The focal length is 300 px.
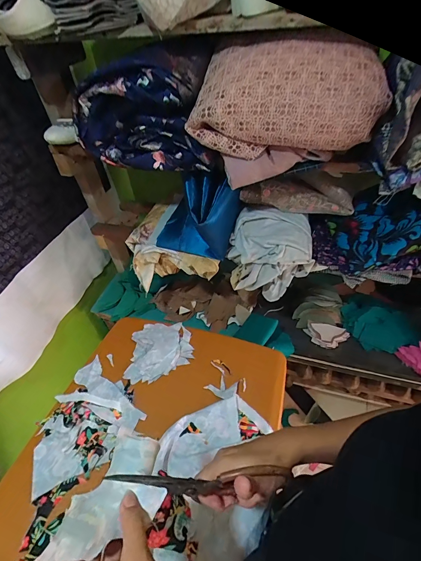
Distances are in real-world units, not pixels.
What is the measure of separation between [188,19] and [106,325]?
0.96 meters

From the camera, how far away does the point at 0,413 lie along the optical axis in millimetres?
840

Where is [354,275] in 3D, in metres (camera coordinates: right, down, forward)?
(0.312, -0.012, 0.646)

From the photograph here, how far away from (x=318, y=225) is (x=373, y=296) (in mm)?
382

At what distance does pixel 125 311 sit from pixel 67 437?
43.4cm

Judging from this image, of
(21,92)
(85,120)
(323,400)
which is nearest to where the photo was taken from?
(85,120)

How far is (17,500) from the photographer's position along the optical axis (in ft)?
1.99

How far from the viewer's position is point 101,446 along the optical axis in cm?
59.0

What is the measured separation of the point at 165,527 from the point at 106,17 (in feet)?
2.57

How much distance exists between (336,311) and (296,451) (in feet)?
1.95

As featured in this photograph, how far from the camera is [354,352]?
79.3 centimetres

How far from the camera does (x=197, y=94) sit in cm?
53.6

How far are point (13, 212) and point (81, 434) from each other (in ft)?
1.85

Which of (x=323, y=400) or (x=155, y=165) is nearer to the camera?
(x=155, y=165)

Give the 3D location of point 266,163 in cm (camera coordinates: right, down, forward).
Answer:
(10.6, -22.3, 56.7)

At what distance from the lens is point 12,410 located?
0.88m

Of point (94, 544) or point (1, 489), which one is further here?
point (1, 489)

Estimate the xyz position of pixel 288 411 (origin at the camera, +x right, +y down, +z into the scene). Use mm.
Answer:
(340, 568, 1290)

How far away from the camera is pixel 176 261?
749mm

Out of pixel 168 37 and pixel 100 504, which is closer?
pixel 100 504

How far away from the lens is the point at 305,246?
65.7 centimetres

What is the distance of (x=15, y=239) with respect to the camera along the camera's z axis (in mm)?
774

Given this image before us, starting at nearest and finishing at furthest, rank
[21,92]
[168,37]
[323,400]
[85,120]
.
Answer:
[168,37] < [85,120] < [21,92] < [323,400]
